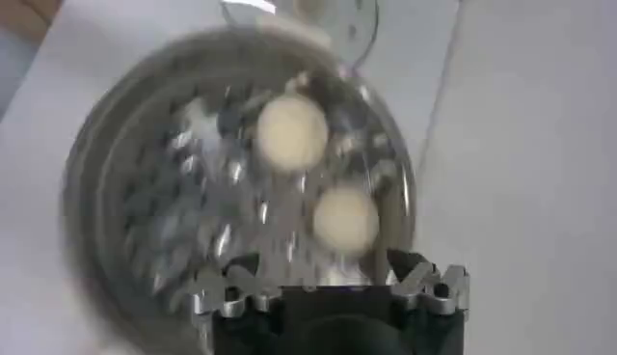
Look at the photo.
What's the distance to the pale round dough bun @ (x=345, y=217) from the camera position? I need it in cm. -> 31.9 centimeters from the camera.
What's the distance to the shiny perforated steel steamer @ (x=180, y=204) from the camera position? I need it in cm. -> 30.1 centimeters from the camera.
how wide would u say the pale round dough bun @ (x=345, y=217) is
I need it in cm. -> I'd say 6.8 centimeters.
